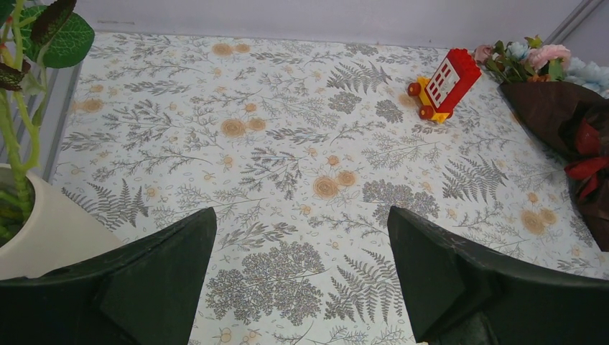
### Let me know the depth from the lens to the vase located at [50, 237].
Approx. 19.4 centimeters.

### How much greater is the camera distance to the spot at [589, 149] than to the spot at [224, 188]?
Approx. 13.1 centimeters.

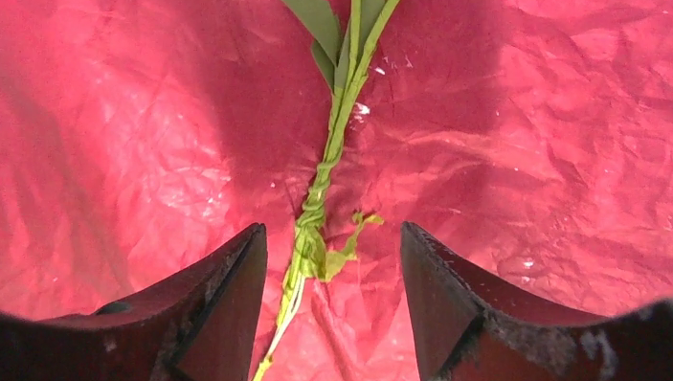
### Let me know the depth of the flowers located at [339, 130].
Approx. 16.8 centimeters.

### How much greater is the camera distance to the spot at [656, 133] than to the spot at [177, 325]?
Approx. 9.2 centimeters.

